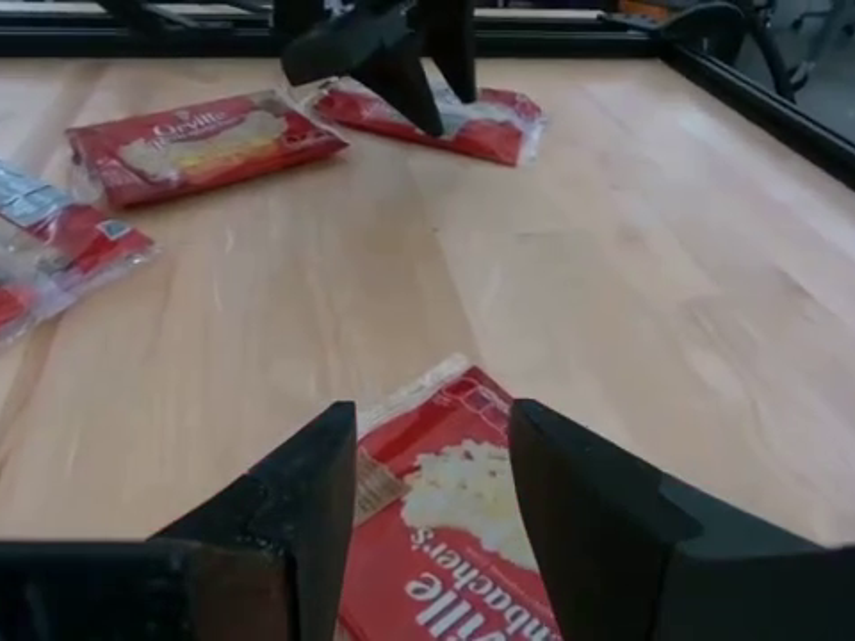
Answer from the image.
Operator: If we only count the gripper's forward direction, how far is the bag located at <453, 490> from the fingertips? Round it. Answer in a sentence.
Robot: The remaining forward travel before the fingers are even with the bag located at <453, 490> is 6 cm.
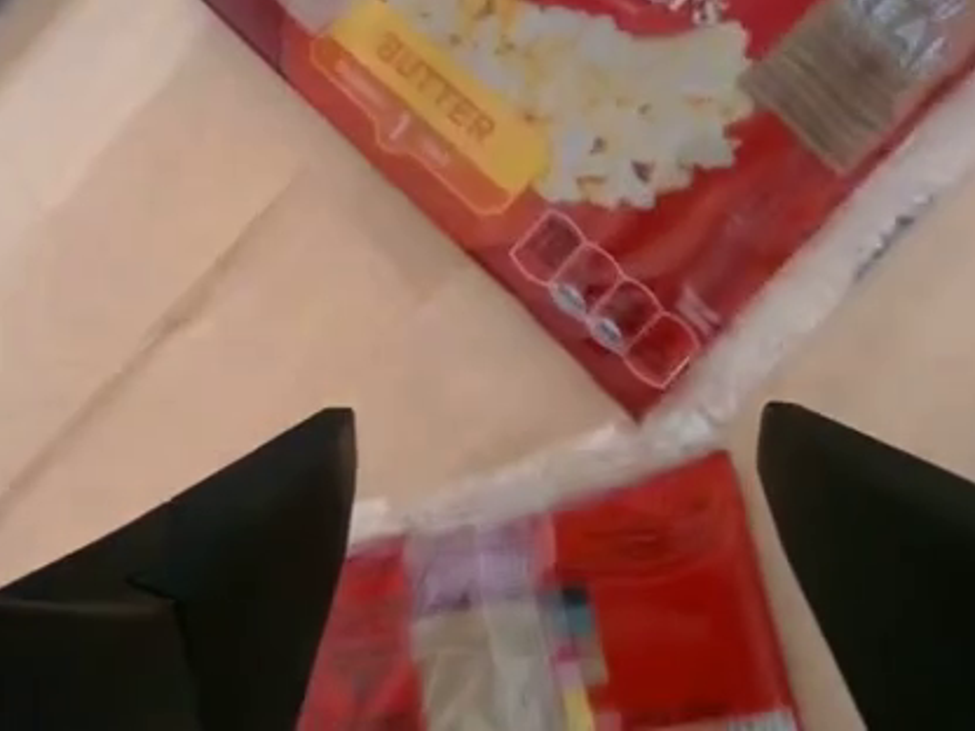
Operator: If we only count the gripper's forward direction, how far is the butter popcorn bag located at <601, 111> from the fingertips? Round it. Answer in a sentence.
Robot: The remaining forward travel before the fingers are even with the butter popcorn bag located at <601, 111> is 7 cm.
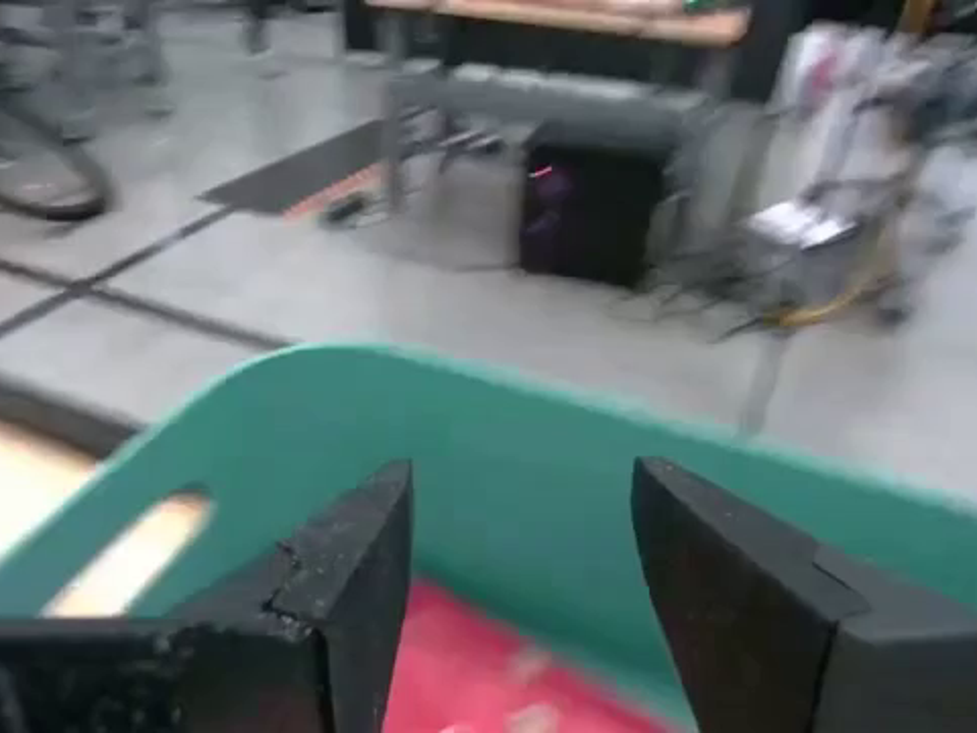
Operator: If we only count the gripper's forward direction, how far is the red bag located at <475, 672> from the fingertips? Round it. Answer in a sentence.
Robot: The remaining forward travel before the fingers are even with the red bag located at <475, 672> is 9 cm.
